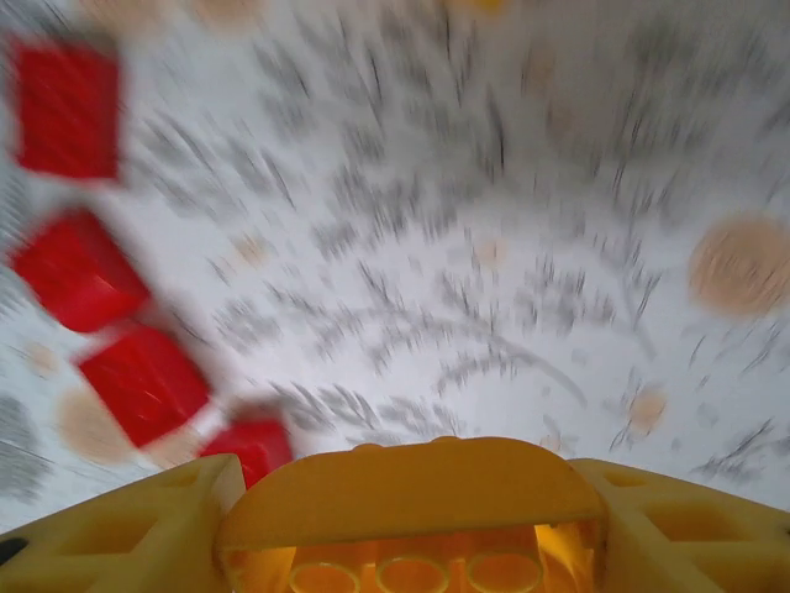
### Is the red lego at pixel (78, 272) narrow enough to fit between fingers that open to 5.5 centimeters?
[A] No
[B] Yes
[B]

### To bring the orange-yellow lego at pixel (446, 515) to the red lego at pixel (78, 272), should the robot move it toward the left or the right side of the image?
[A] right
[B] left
[B]

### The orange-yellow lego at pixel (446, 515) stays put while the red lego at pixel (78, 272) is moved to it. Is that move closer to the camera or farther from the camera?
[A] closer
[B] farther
[A]

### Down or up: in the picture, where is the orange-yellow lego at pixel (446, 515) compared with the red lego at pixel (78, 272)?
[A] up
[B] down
[B]

